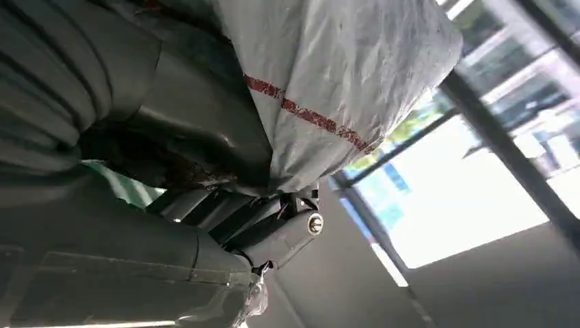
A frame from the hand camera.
In the real scene, pixel (513, 296) and pixel (542, 238) are separated by 0.36 m, point to point.
The camera sees pixel (515, 20) at a depth of 1.60 m.
From the viewpoint of this photo, pixel (513, 296) is 1.63 m away.
The 3D distance between pixel (539, 80) and pixel (518, 278) comes to 1.09 m.
The distance from the camera to pixel (539, 80) is 1.59 m.
Pixel (542, 238) has a depth from the camera of 1.57 m.
The camera sees pixel (518, 278) at a depth of 1.62 m.
Pixel (535, 283) sits 1.58 m from the camera.
